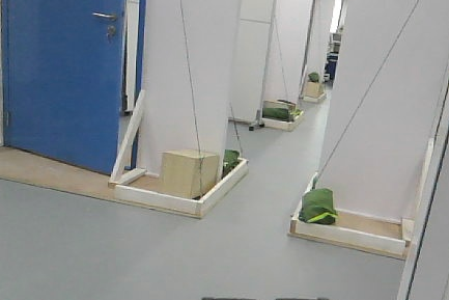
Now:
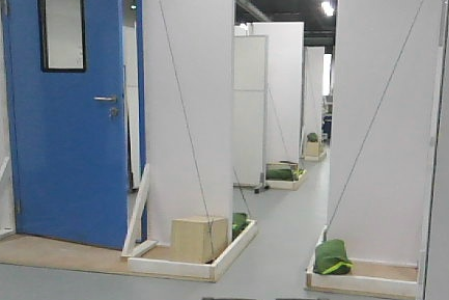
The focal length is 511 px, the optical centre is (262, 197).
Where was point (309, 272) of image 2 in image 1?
[294, 219]
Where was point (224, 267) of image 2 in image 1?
[211, 204]
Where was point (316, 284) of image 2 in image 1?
[300, 232]
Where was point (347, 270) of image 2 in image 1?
[332, 221]
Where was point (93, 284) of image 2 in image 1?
[79, 207]
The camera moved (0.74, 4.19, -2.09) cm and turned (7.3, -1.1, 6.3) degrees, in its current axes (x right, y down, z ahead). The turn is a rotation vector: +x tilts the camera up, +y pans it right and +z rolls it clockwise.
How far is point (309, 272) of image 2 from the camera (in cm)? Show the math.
In image 1: (294, 219)
Lens distortion: small
Corrected for the turn = (294, 219) rotated by (-7.3, 1.1, -6.3) degrees = (310, 281)
Shift in y = 281 − 272 = 9 px, too small to triangulate
Depth by eye ≈ 282.8 cm
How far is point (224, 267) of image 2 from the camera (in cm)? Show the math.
In image 1: (211, 204)
Lens distortion: small
Corrected for the turn = (211, 204) rotated by (-7.3, 1.1, -6.3) degrees = (225, 274)
Shift in y = 274 − 267 = 7 px, too small to triangulate
Depth by eye ≈ 307.2 cm
